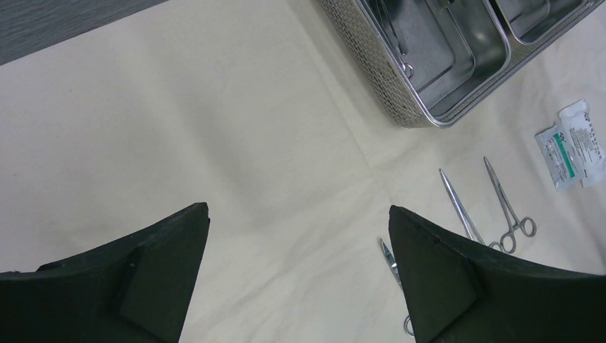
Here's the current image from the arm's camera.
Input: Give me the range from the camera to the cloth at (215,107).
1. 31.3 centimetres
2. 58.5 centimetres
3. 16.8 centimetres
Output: 1.
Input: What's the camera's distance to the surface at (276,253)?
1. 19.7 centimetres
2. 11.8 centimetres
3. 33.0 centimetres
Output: 3.
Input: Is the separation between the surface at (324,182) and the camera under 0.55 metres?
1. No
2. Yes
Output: 2.
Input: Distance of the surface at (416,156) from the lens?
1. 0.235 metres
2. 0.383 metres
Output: 2.
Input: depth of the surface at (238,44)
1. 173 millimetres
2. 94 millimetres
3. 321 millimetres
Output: 3.
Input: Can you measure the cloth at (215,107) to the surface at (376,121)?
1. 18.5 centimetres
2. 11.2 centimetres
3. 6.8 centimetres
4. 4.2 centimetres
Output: 1.
